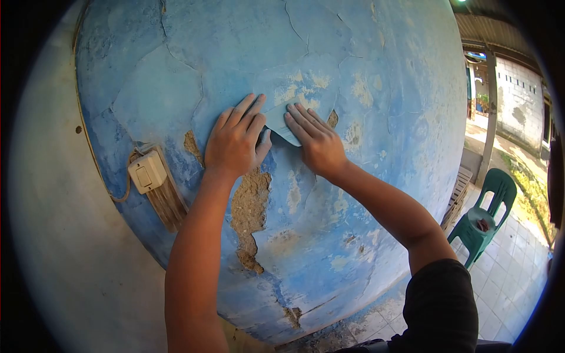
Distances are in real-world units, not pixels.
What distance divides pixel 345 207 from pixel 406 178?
0.302 metres

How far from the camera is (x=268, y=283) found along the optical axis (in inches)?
21.63

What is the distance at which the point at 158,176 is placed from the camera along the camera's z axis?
9.88 inches

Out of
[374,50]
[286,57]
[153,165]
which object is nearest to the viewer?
[153,165]

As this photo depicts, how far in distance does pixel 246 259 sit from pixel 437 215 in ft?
4.416

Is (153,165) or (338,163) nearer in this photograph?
(153,165)

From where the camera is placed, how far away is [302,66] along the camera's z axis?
0.311 m

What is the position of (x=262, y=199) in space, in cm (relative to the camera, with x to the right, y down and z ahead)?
(-5.4, 4.0, 40.8)

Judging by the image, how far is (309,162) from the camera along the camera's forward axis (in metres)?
0.340

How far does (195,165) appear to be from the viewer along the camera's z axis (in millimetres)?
321

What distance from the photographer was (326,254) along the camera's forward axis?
23.11 inches

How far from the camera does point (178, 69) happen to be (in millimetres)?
233

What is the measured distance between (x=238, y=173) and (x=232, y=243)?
0.213 meters

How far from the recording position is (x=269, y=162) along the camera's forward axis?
0.376m

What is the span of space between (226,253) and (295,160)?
0.296m

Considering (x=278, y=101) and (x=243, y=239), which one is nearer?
(x=278, y=101)

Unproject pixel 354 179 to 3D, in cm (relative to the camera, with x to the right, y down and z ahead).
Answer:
(13.2, -0.5, 33.3)

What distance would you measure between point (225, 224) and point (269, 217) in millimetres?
109

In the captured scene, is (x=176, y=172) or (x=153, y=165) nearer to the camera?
(x=153, y=165)

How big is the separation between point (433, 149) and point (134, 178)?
1000 millimetres

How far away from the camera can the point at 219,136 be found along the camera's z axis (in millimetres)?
280

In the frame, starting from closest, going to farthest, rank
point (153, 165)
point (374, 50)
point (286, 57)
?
point (153, 165)
point (286, 57)
point (374, 50)

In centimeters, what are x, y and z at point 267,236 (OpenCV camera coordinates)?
(-5.0, 14.2, 45.4)
